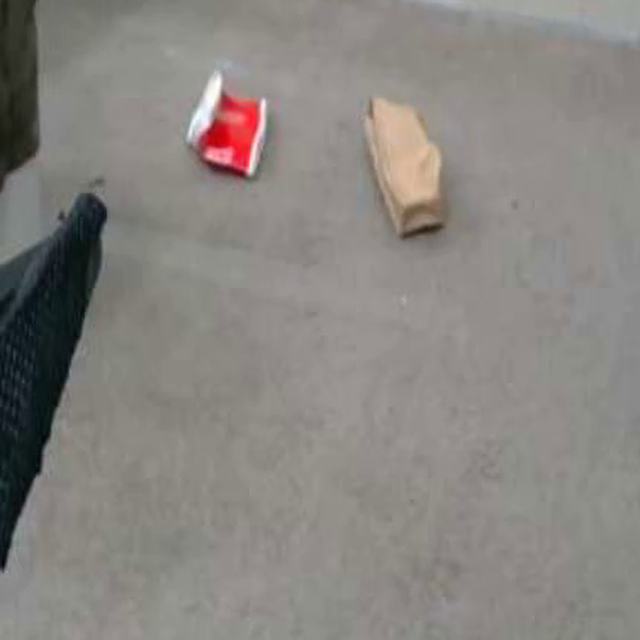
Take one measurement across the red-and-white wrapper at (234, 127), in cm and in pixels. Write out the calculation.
Actual span ≈ 9.4 cm
Endpoints: (196, 110), (262, 140)
Span in pixels = √((262 - 196)² + (140 - 110)²) = 72 px
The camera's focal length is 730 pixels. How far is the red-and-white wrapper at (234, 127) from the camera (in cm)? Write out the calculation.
Distance from the camera = focal length · actual span / span in pixels = 730 · 9.4 / 72 = 95.3 cm
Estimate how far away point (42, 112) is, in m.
1.07
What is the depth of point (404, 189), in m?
0.89
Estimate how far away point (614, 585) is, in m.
0.56
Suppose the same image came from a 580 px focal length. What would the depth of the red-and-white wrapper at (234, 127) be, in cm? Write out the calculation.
Distance from the camera = focal length · actual span / span in pixels = 580 · 9.4 / 72 = 75.7 cm
